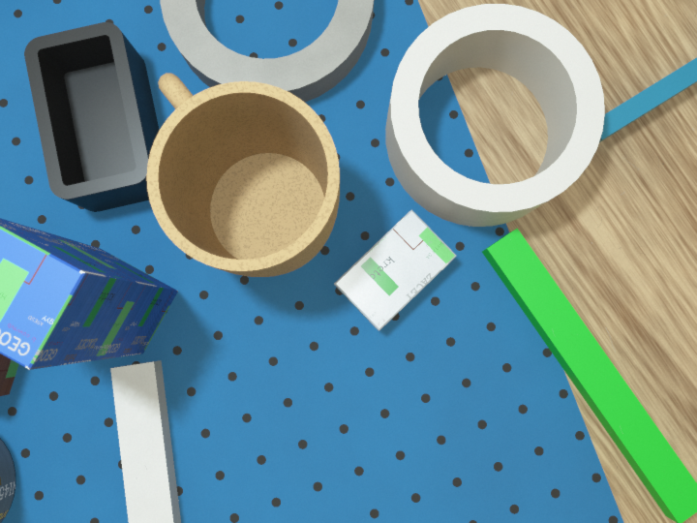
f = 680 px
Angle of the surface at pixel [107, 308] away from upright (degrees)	0 deg
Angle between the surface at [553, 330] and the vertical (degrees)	89 deg
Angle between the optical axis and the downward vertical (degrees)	5 deg
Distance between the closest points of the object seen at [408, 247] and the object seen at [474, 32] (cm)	0.8 cm
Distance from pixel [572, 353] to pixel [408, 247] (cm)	10.0 cm
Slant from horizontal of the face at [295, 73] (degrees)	0 deg
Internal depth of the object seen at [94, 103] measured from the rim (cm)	3.2 cm
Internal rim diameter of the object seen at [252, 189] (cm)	7.0 cm
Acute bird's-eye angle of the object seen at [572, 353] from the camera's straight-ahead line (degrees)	33 deg
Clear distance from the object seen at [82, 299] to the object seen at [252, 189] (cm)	2.5 cm
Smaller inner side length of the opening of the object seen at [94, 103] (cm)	3.7 cm
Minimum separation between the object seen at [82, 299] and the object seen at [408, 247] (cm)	8.4 cm
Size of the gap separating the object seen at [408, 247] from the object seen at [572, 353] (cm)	1.6 cm
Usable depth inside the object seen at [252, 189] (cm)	8.4 cm
